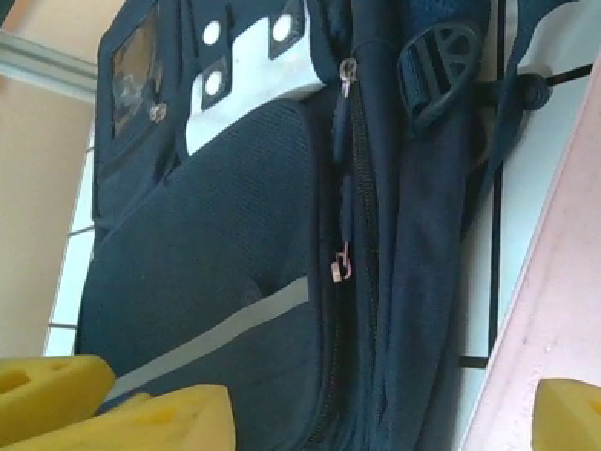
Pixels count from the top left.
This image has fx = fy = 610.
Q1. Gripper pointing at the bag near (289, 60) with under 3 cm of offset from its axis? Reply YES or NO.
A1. NO

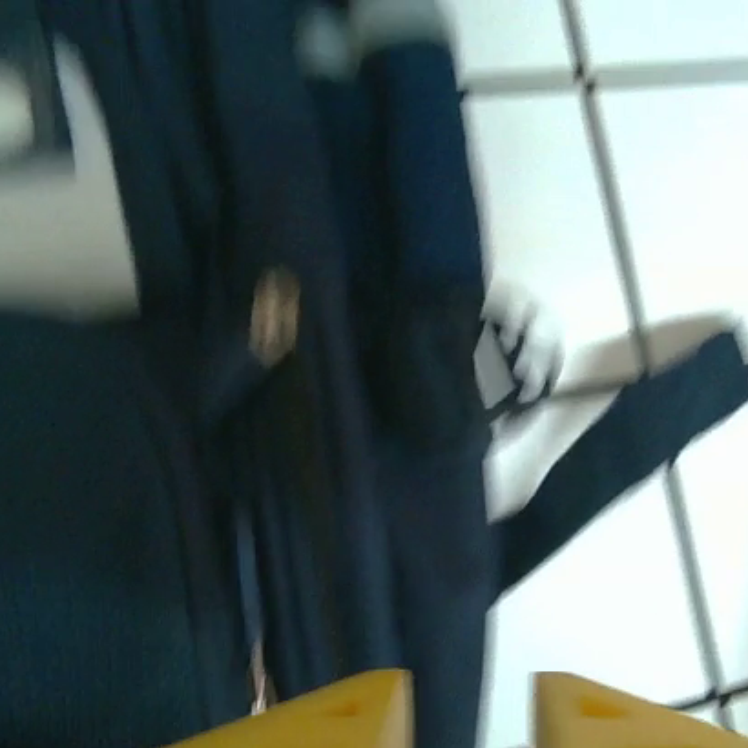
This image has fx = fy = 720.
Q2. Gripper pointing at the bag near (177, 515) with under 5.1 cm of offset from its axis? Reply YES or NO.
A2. NO

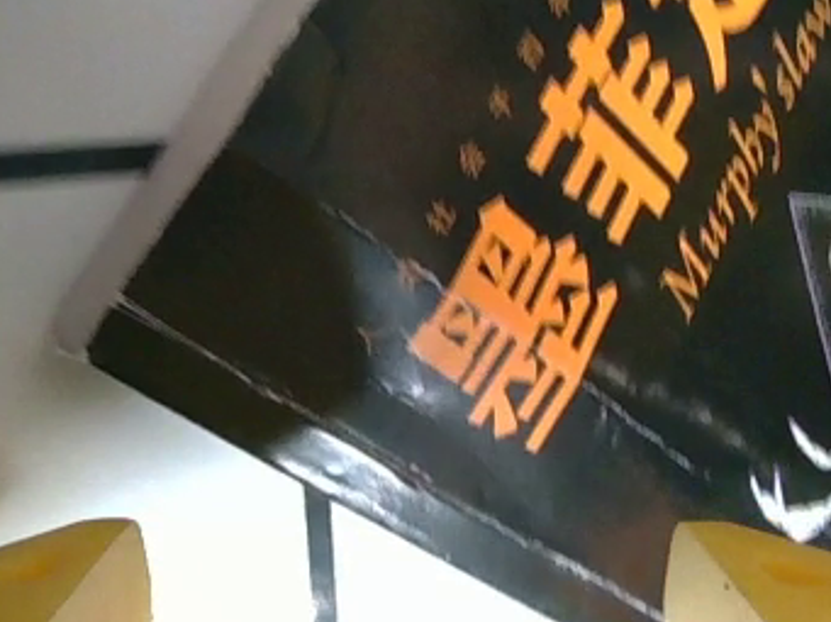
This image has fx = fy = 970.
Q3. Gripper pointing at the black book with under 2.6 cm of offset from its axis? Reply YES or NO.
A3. NO

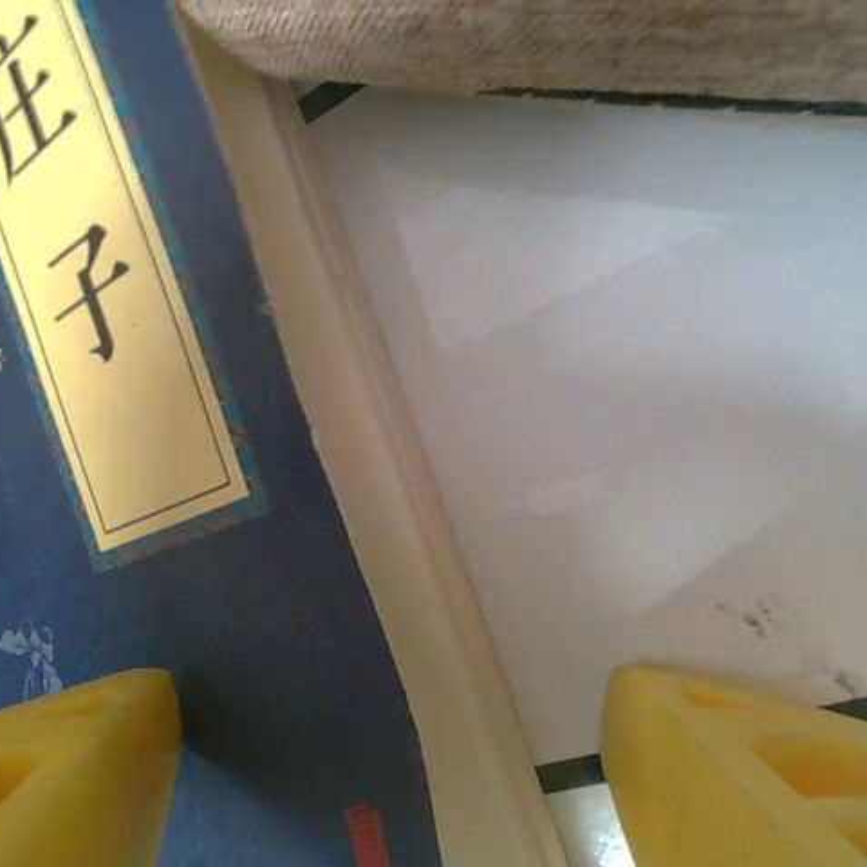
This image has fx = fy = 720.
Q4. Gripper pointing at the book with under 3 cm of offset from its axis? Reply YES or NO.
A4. NO

